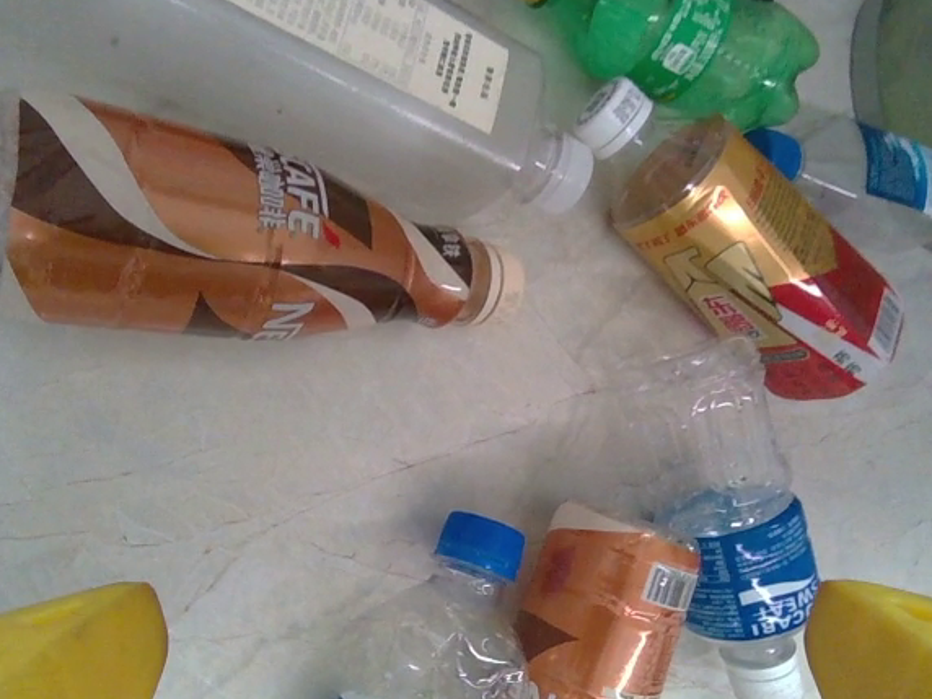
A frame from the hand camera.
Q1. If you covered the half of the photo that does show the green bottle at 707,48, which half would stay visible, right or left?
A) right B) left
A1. B)

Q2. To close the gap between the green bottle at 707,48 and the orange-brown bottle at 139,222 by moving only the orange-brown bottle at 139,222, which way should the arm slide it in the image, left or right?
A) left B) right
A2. B)

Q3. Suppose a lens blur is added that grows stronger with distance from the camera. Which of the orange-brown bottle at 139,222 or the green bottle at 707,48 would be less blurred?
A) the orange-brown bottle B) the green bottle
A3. A)

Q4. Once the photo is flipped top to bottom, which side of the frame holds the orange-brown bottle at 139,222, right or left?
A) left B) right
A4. A)

